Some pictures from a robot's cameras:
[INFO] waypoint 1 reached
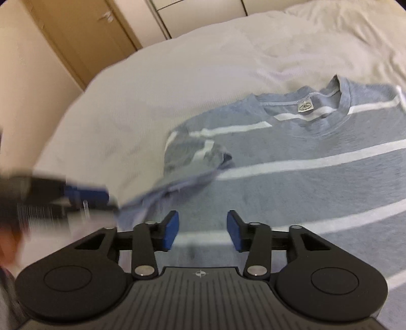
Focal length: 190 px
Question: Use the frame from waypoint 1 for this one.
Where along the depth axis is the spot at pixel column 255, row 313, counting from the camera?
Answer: It's roughly 1.5 in from the lens.

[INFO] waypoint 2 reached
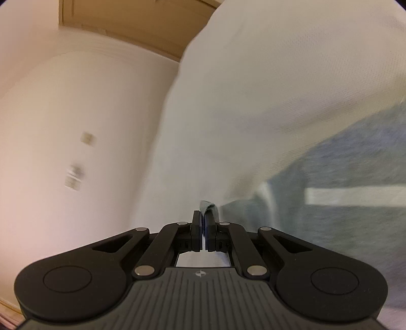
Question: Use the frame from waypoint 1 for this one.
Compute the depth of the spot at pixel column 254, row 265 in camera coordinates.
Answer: 2.4 in or so.

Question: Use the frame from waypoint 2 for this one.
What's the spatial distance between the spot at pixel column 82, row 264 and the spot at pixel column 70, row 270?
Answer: About 0.2 in, straight-line.

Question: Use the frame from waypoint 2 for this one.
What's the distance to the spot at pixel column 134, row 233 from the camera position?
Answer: The depth is 3.3 in.

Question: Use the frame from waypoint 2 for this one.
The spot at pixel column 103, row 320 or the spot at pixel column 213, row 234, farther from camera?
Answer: Looks like the spot at pixel column 213, row 234.

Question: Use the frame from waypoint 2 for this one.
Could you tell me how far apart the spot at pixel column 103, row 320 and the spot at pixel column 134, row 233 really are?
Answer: Approximately 2.1 in.

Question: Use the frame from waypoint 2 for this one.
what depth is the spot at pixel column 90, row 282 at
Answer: Maybe 1.7 in.

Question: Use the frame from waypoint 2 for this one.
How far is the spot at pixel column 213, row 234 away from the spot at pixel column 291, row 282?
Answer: Around 2.4 in.

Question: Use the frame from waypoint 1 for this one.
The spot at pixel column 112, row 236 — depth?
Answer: Looks like 3.1 in.

